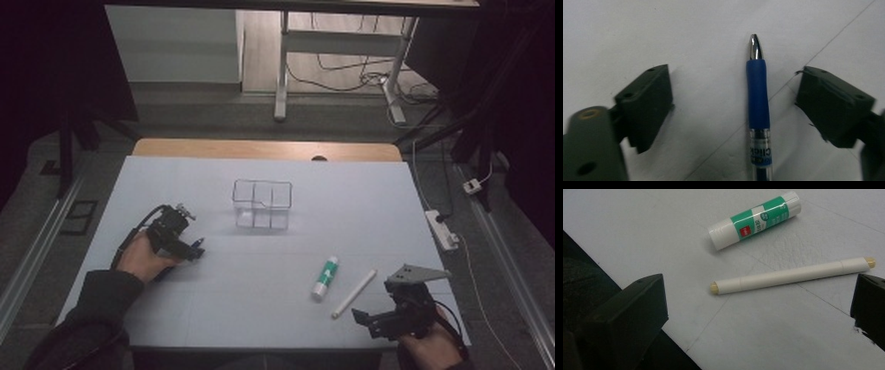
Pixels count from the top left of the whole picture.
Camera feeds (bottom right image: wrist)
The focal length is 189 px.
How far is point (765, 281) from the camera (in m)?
0.173
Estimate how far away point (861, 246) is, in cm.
18.3
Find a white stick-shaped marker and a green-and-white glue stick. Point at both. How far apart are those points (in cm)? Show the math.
White stick-shaped marker: at (791, 274), depth ≈ 17.1 cm
Green-and-white glue stick: at (754, 221), depth ≈ 18.6 cm
Gap in the image plane ≈ 6.1 cm
Depth gap = 18.6 − 17.1 = 1.5 cm
Distance = √(gap in the image plane² + depth gap²) = √(6.1² + 1.5²) = 6.3 cm
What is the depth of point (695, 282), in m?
0.192
